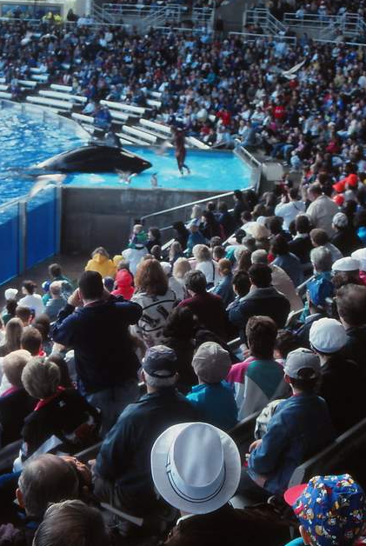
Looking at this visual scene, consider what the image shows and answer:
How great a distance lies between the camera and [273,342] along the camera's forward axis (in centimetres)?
409

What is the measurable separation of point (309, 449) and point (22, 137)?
20.8 meters

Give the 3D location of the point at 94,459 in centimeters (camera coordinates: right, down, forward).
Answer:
(-44, 93, 394)

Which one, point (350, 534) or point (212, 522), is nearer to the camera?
point (350, 534)

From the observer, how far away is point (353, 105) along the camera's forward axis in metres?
18.1

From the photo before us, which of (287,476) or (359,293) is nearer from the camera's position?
(287,476)

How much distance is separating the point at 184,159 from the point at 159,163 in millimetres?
859

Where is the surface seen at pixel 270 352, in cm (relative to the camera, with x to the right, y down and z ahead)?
(46, 42, 411)

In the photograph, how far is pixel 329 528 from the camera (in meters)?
1.99

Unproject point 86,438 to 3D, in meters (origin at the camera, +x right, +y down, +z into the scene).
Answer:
(-0.48, 0.82, 3.91)

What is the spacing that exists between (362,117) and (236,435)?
14300 mm

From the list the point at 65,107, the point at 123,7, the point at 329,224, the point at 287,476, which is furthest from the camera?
the point at 123,7

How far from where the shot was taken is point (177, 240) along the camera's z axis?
412 inches

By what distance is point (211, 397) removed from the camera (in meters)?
3.69

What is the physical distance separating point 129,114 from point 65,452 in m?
21.6

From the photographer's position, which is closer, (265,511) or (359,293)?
(265,511)

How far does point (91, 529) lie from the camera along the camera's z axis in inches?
82.3

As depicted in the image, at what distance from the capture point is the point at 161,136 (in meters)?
22.2

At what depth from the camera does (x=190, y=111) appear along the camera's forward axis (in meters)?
22.7

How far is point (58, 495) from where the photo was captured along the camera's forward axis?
103 inches

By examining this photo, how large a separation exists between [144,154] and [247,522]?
1850 centimetres

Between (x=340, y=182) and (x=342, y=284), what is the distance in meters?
5.93

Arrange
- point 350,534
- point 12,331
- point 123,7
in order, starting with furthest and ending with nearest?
point 123,7 → point 12,331 → point 350,534
